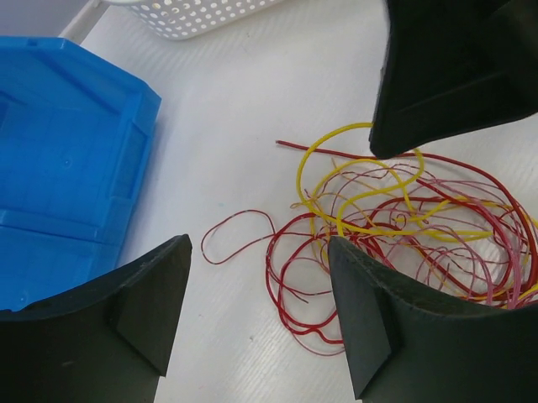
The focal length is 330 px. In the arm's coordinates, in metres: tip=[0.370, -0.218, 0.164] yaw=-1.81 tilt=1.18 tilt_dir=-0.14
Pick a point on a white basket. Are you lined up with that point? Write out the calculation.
White basket: pixel (176, 20)
Spot straight below the gripper: (305, 269)
Gap right in the picture: about -0.112 m
Gap up in the picture: about 0.243 m
Picture right, in the arm's axes = (cos(yaw), sin(yaw)) = (cos(-1.81), sin(-1.81)) = (-0.237, -0.972)
Picture up, in the arm's axes = (-sin(yaw), cos(yaw)) = (0.972, -0.237)
Move = gap right * picture right + gap up * picture up = -0.112 * (-0.237, -0.972) + 0.243 * (0.972, -0.237) = (0.263, 0.051) m
Target = tip + move = (0.370, -0.218) + (0.263, 0.051) = (0.633, -0.167) m
Distance to move = sqrt(0.263^2 + 0.051^2) = 0.268 m
Lined up (within 0.02 m)? 0.268 >= 0.02, so no
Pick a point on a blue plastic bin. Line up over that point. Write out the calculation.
Blue plastic bin: pixel (77, 117)
Spot straight below the gripper: (305, 269)
Gap right in the picture: about -0.254 m
Gap up in the picture: about 0.178 m
Picture right, in the arm's axes = (cos(yaw), sin(yaw)) = (cos(-1.81), sin(-1.81)) = (-0.237, -0.972)
Picture up, in the arm's axes = (-sin(yaw), cos(yaw)) = (0.972, -0.237)
Move = gap right * picture right + gap up * picture up = -0.254 * (-0.237, -0.972) + 0.178 * (0.972, -0.237) = (0.233, 0.205) m
Target = tip + move = (0.370, -0.218) + (0.233, 0.205) = (0.603, -0.013) m
Distance to move = sqrt(0.233^2 + 0.205^2) = 0.310 m
Lined up already (within 0.02 m)? 0.310 >= 0.02, so no
